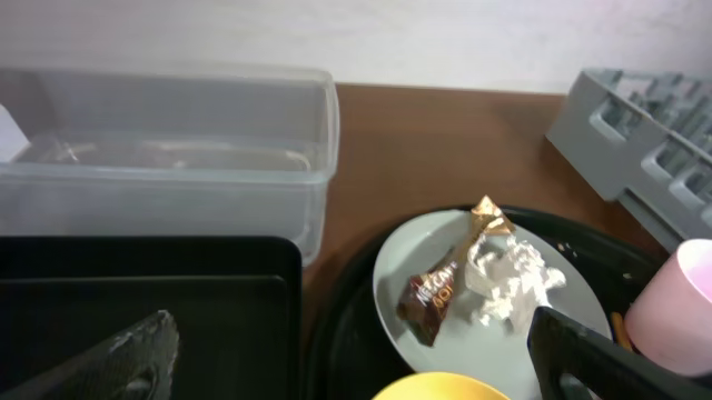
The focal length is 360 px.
### To drag the wrapper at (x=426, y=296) away from the pink cup, should I pull it leftward in the picture?
A. no
B. yes
B

### Would pushing the pink cup to the right, as seen from the camera, move it toward the wrapper?
A. no
B. yes
A

### Which side border of the image, left or right, has less space between it and the white tissue?
A. left
B. right
B

### Which direction, right or left, do you sweep the white tissue to get it closer to the gripper, as the camera sees it?
A. right
B. left
B

